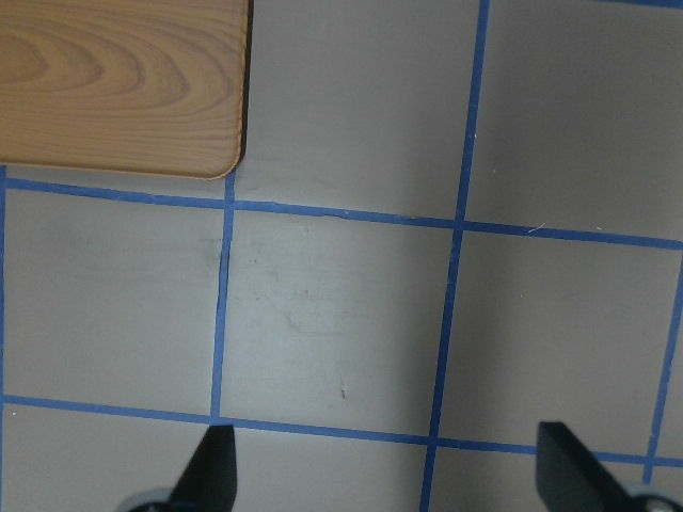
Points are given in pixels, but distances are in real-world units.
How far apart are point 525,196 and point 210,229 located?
329mm

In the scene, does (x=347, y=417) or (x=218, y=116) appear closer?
(x=218, y=116)

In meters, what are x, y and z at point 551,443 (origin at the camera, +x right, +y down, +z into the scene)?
(0.056, 0.052, 0.136)

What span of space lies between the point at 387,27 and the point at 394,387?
0.374 metres

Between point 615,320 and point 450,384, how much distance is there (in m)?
0.186

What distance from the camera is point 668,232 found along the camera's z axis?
20.12 inches

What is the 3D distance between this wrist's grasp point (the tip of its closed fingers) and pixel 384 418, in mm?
397

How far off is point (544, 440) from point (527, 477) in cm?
46.9

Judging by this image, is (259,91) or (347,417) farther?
(347,417)

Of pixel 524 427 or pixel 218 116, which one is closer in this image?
pixel 218 116

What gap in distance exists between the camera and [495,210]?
512 millimetres

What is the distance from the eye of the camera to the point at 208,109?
1.647 ft

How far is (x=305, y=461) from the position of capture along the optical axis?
0.545 m

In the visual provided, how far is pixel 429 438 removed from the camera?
0.540 m

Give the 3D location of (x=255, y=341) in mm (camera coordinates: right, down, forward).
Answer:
(-98, 93, 531)

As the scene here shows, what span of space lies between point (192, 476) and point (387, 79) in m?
0.453

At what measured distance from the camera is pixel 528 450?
21.25 inches

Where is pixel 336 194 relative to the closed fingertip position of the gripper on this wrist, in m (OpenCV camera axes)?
(-0.022, -0.121, 0.352)

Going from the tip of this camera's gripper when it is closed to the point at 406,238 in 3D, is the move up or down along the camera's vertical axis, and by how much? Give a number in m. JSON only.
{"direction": "up", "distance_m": 0.076}

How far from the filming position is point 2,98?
50.5 cm

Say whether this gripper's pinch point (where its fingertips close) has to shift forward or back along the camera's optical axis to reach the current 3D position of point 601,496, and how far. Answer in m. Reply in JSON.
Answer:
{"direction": "back", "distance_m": 0.050}

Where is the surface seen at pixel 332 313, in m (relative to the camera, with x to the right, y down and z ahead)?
(-0.015, 0.062, 0.526)

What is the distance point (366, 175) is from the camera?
51.0 cm

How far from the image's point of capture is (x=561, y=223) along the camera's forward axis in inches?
20.16

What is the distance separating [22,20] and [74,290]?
280mm
